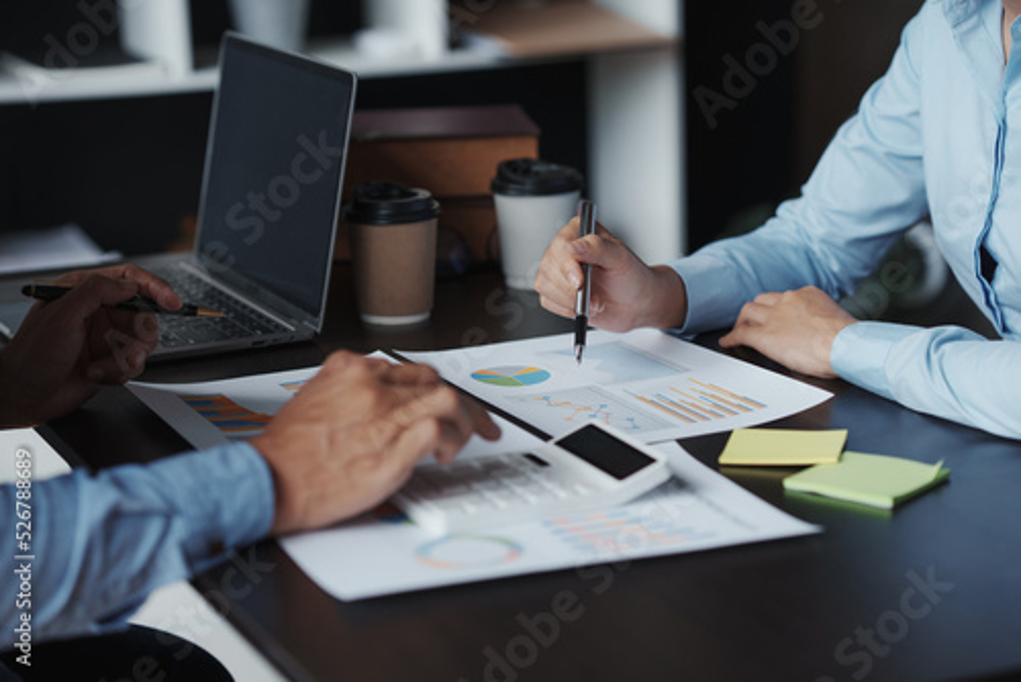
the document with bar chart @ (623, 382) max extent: 0.29m
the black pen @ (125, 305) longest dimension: 0.14m
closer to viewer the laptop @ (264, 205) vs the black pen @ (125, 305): The black pen
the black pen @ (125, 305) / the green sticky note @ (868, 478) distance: 0.54m
